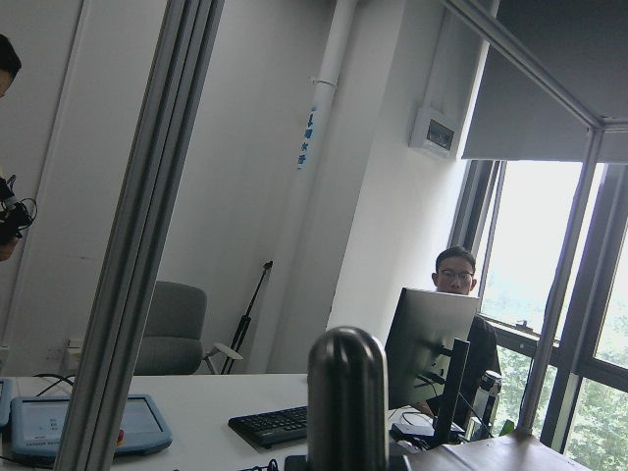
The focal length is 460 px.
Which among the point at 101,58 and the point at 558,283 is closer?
the point at 558,283

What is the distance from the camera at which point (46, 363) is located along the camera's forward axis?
7.721ft

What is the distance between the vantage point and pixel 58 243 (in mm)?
2292

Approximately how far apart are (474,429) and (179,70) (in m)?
1.331

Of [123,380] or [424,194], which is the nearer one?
[123,380]

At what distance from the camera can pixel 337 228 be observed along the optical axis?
2589 mm

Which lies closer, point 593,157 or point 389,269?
point 593,157

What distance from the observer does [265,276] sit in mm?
3045

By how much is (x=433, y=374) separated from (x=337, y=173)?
154.3cm

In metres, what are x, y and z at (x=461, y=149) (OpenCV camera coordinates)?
(0.990, -0.596, 3.074)

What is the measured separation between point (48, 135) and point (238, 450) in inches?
73.19

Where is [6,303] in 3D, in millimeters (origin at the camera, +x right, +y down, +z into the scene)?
(-1488, 317, 2196)

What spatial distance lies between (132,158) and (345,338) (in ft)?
1.623

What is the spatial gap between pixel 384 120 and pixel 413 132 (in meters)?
0.269

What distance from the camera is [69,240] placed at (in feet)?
7.605

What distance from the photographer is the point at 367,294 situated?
2.724 meters

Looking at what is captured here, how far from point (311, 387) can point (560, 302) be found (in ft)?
4.524

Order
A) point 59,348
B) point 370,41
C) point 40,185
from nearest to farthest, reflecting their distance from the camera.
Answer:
point 40,185
point 59,348
point 370,41

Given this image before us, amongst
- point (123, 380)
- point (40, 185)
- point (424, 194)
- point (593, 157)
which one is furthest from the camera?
point (424, 194)

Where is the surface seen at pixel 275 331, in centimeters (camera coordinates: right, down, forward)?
(-23.9, 56.8, 278.4)

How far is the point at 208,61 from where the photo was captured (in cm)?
57.7

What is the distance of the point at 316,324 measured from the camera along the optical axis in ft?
8.505

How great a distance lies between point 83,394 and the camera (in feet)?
1.817
